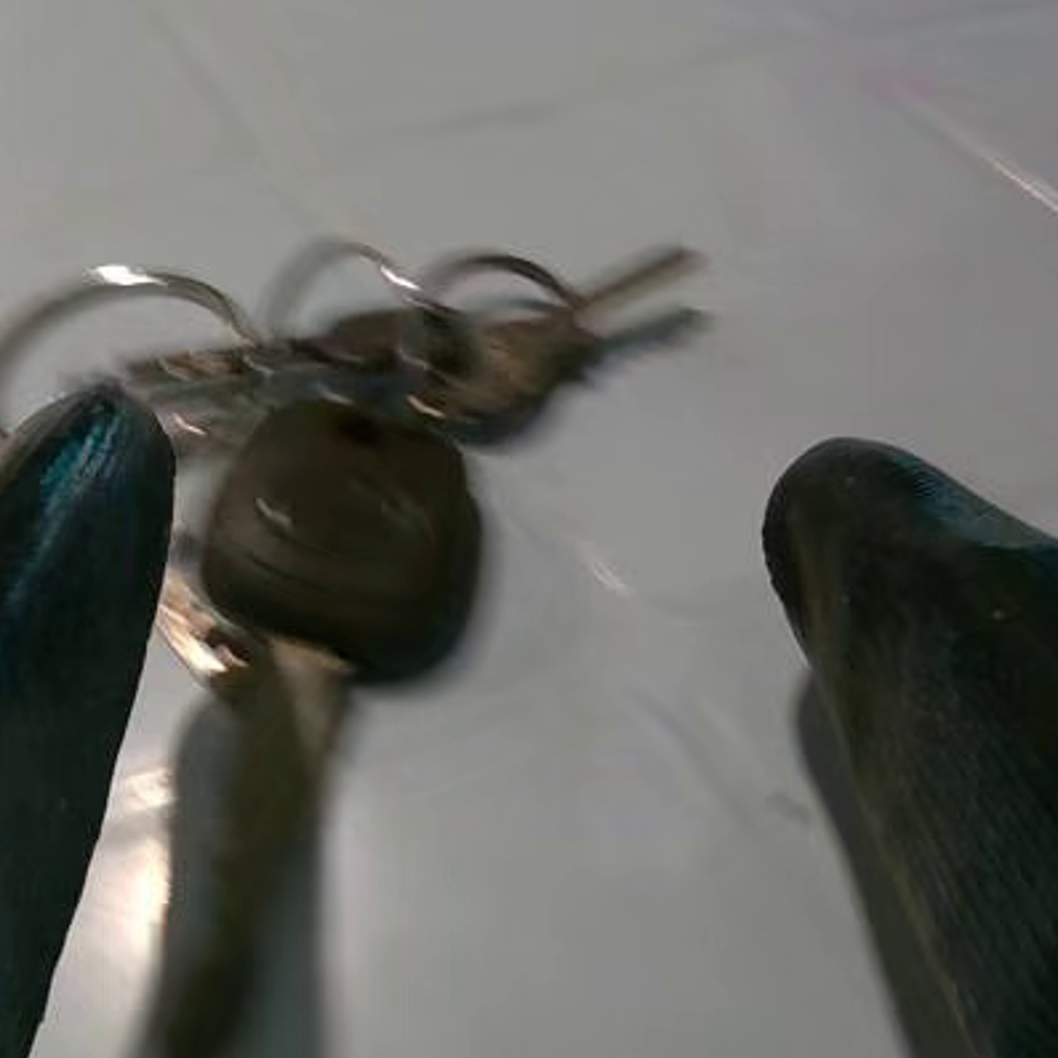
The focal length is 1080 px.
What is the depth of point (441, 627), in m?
0.12
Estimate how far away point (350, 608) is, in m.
0.12
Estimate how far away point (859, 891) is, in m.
0.10
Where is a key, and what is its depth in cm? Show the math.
Location: (345, 536)
Opposite edges: (227, 473), (474, 593)
Size in pixels = √((474 − 227)² + (593 − 473)²) = 275 px
Physical size ≈ 3.5 cm
Depth = focal length × physical size ÷ size in pixels = 1080 × 3.5 ÷ 275 = 13.7 cm
